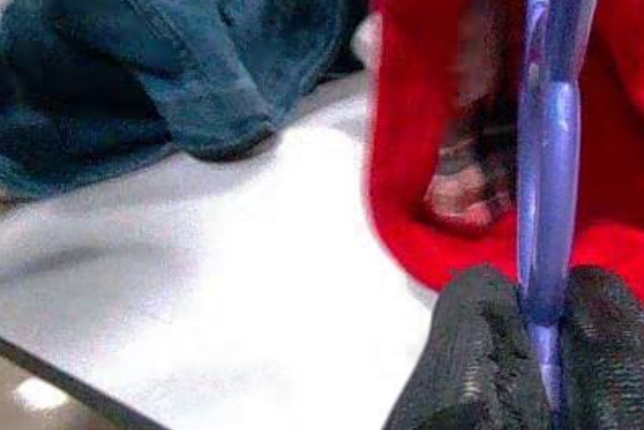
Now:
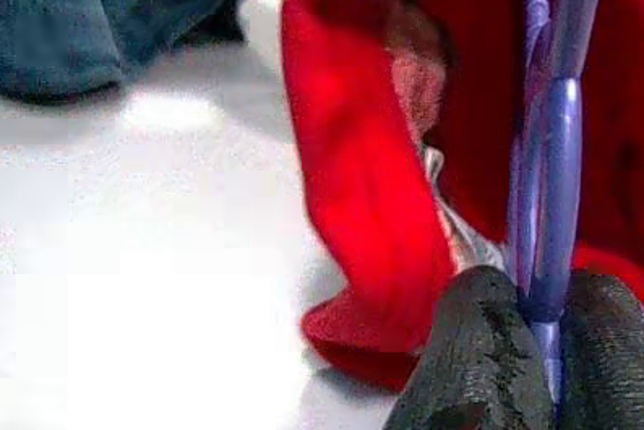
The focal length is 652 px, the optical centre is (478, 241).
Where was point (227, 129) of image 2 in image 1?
[350, 147]
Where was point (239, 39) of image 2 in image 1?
[360, 67]
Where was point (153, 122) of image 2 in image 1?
[297, 153]
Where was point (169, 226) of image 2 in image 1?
[308, 230]
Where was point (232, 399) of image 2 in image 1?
[345, 342]
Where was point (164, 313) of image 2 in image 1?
[304, 291]
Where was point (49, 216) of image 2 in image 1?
[233, 236]
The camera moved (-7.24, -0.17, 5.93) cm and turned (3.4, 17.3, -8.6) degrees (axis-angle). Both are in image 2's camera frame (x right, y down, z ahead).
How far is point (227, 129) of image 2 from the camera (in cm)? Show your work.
Match in image 1: (350, 147)
Lens distortion: small
Without the rotation = (350, 147) rotated by (-3.4, -17.3, 8.6) degrees = (143, 142)
Disparity in x = 143 - 227 = -84 px
Pixels from centre = 143 - 478 = -335 px
Depth = (focal length * move right - pixels from centre * move ahead) / disparity = (652 * (-7.24) - (-335) * 5.93) / (-84) = (-4720.48 - (-1986.55)) / (-84) = -2733.93 / (-84) = 32.5 cm
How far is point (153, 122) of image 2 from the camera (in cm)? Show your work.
Match in image 1: (297, 153)
Lens distortion: small
Without the rotation = (297, 153) rotated by (-3.4, -17.3, 8.6) degrees = (76, 137)
Disparity in x = 76 - 153 = -77 px
Pixels from centre = 76 - 478 = -402 px
Depth = (focal length * move right - pixels from centre * move ahead) / disparity = (652 * (-7.24) - (-402) * 5.93) / (-77) = (-4720.48 - (-2383.86)) / (-77) = -2336.62 / (-77) = 30.3 cm
